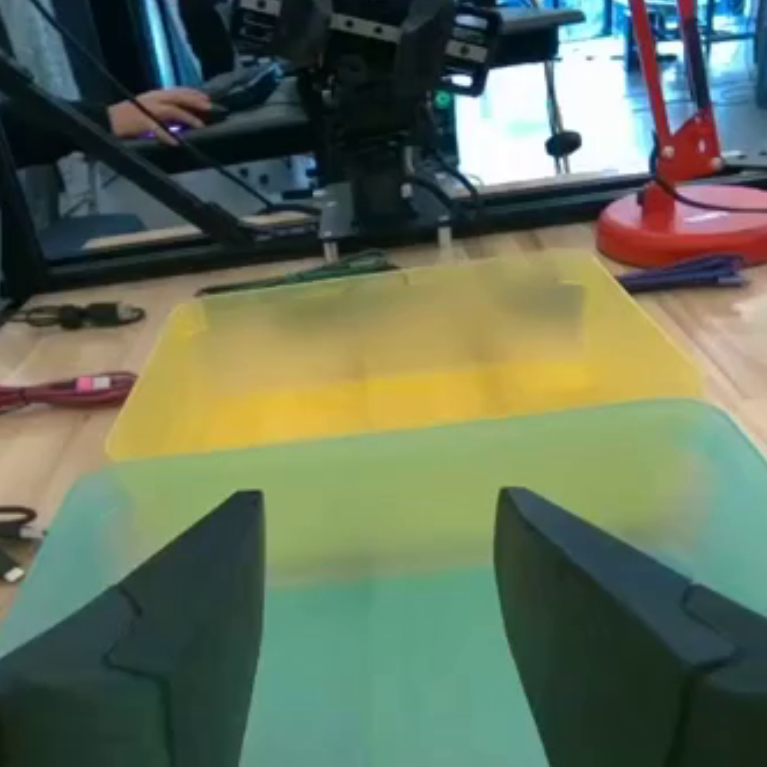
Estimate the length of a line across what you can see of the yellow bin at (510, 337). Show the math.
Real size: about 25.7 cm
Edge pixels: (139, 380), (650, 320)
Size in pixels = sqrt((650 - 139)^2 + (380 - 320)^2) = 515 px
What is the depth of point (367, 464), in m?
0.300
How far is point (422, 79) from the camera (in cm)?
51.1
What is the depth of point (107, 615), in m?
0.067
